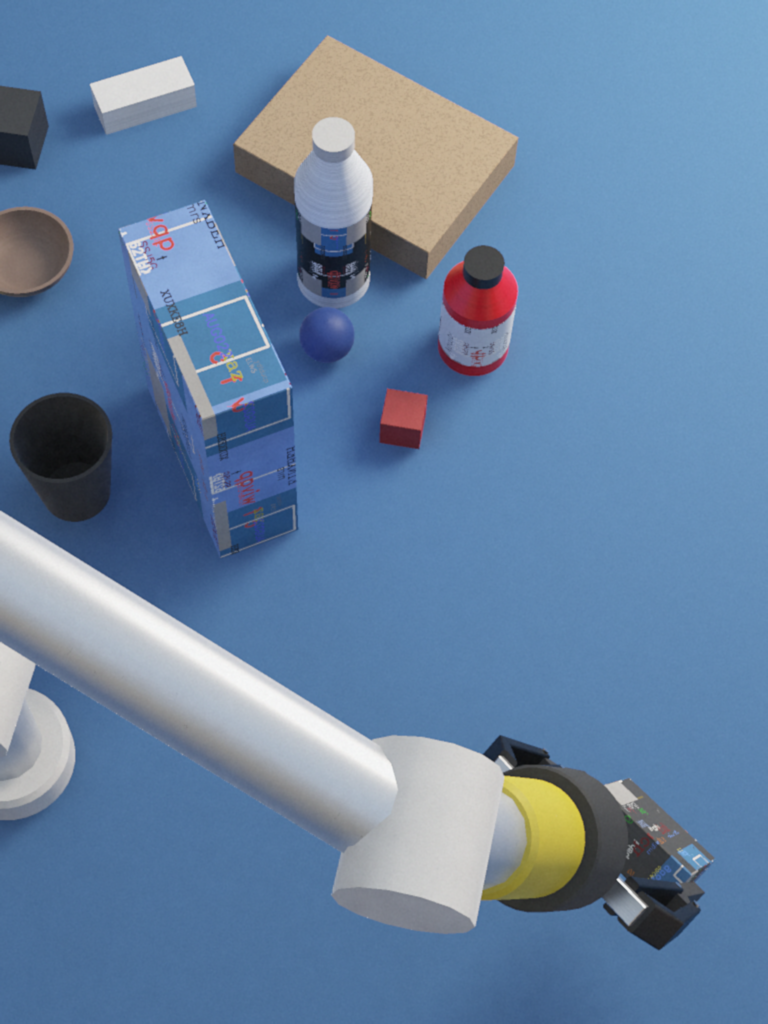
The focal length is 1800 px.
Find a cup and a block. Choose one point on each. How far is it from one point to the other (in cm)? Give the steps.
Cup: at (64, 452), depth ~ 133.6 cm
Block: at (143, 95), depth ~ 147.0 cm
Offset in the image plane ~ 29.9 cm
Depth offset = 147.0 - 133.6 = 13.4 cm
Total distance = sqrt(offset in the image plane**2 + depth offset**2) = sqrt(29.9**2 + 13.4**2) = 32.8 cm
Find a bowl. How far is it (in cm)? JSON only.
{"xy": [32, 251], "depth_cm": 143.0}
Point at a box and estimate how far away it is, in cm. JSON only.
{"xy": [213, 377], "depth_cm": 114.3}
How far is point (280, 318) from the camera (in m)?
1.414
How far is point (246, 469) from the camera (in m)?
1.214
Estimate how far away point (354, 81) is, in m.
1.469
